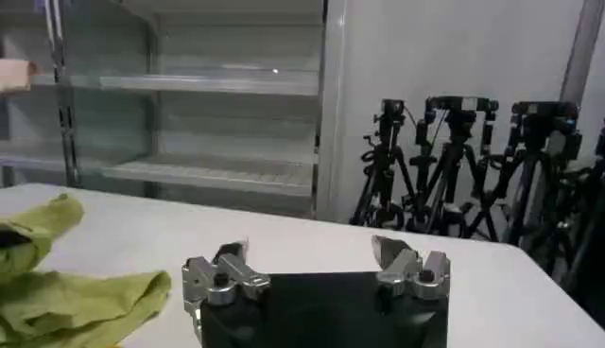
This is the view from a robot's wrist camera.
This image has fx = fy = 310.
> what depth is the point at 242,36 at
1.47m
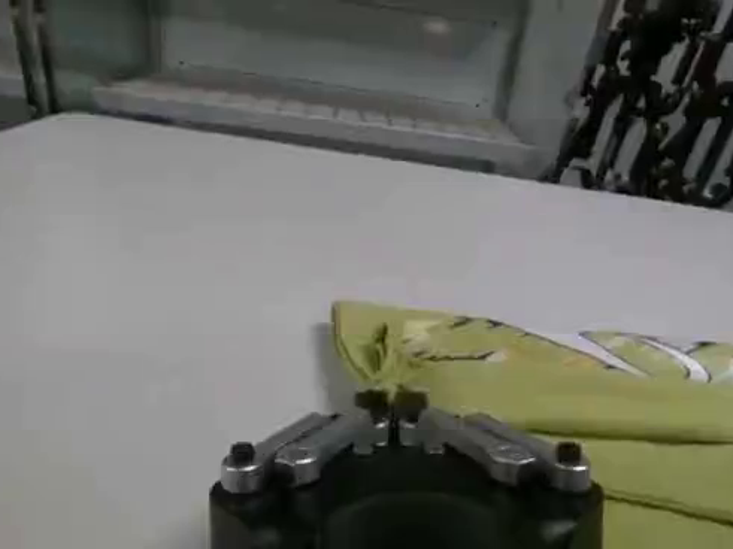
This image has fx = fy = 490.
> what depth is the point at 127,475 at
0.17m
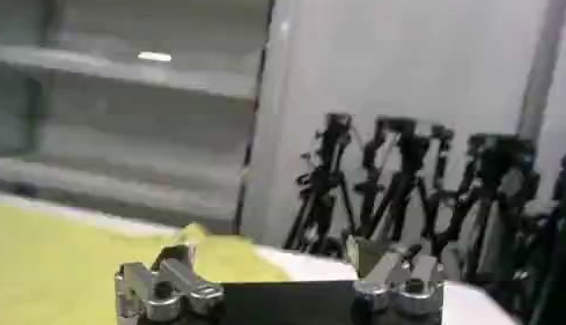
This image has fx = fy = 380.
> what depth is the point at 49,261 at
0.37m
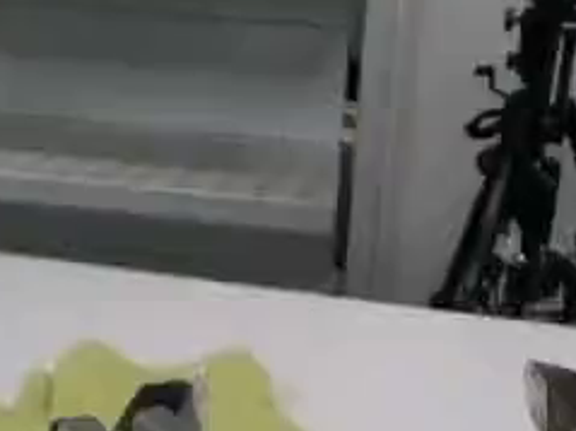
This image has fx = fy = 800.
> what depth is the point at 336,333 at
0.51m
